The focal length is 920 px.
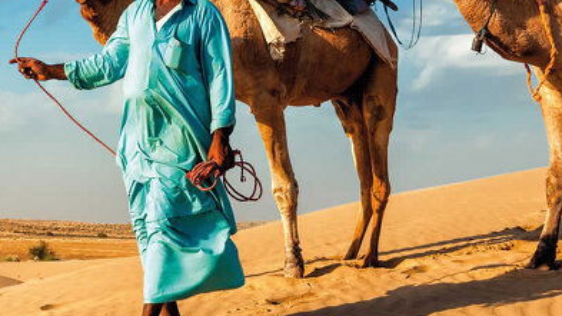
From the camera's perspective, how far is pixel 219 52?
19.9 feet

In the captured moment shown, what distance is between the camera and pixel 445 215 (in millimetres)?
17346

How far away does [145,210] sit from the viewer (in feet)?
20.0

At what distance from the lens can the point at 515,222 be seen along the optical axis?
15837mm

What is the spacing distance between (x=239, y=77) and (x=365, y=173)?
2.46 meters

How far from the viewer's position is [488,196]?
19.9 metres

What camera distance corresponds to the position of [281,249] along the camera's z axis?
1530 centimetres

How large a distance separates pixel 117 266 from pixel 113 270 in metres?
0.63

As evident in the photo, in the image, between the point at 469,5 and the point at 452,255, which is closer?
the point at 469,5

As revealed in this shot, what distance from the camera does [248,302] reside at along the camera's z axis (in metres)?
8.06

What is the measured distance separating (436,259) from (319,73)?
100 inches

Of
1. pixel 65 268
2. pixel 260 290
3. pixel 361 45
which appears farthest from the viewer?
pixel 65 268

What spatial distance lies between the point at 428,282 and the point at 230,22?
3.14 m

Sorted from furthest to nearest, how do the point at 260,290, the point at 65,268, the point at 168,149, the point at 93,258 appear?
the point at 93,258 > the point at 65,268 > the point at 260,290 > the point at 168,149

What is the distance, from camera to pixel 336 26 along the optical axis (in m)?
9.77

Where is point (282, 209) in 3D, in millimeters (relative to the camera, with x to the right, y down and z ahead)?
(9, 475, 8636)

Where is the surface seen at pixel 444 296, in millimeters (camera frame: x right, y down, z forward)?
(1437, 1223, 8378)

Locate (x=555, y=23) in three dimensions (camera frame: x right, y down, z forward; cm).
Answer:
(272, -134, 931)

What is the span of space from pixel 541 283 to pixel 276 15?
3602 millimetres

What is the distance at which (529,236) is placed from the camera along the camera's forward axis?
44.5 feet

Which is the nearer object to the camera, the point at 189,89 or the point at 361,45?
the point at 189,89

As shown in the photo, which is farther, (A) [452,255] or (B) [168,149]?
(A) [452,255]

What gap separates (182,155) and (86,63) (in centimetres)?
97
